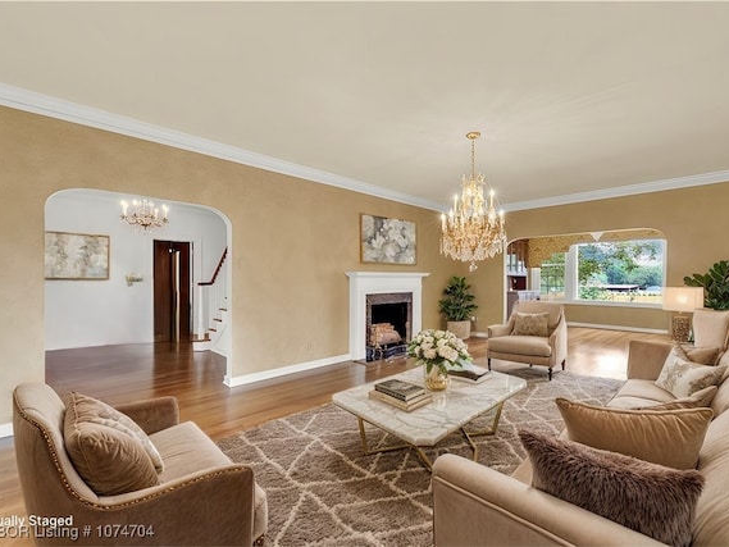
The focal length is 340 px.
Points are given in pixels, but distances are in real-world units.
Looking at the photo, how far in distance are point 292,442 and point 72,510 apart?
1735mm

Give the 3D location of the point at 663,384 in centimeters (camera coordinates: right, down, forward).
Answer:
(224, 84, 258)

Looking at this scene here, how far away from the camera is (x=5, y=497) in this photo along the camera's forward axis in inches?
81.5

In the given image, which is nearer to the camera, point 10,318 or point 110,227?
point 10,318

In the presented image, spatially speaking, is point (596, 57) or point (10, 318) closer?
point (596, 57)

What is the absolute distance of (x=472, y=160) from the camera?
14.0 feet

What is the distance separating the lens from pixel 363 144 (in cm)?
380

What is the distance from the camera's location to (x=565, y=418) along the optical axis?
126cm

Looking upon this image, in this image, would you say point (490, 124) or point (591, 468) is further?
point (490, 124)

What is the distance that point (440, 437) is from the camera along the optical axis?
1.96 meters

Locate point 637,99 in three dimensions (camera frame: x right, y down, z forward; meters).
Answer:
(2.21, -1.41, 2.78)

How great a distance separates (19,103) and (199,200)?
151cm

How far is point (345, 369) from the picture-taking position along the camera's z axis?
4.83 meters

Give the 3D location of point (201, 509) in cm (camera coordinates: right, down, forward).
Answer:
(-58, 84, 122)

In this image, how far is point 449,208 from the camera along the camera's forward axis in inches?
279

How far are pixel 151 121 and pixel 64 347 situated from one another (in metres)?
4.88

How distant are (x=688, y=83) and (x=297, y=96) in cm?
295

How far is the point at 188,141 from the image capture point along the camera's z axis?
3.66 meters

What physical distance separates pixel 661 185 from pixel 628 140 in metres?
2.38

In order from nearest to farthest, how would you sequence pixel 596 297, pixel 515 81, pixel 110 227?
pixel 515 81, pixel 110 227, pixel 596 297

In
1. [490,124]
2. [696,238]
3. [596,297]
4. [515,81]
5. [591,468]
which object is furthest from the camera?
[596,297]

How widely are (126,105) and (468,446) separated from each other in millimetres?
3978

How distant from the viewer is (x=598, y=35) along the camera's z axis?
204cm
